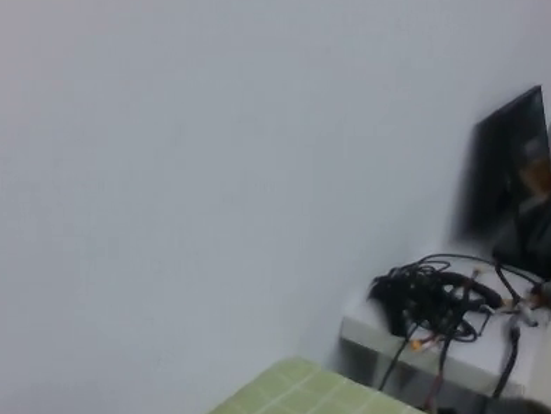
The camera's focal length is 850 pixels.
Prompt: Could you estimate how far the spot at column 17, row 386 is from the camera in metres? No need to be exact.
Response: about 0.55 m

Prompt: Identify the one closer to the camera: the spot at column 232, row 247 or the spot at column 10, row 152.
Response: the spot at column 10, row 152

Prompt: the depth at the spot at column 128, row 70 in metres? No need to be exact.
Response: about 0.54 m

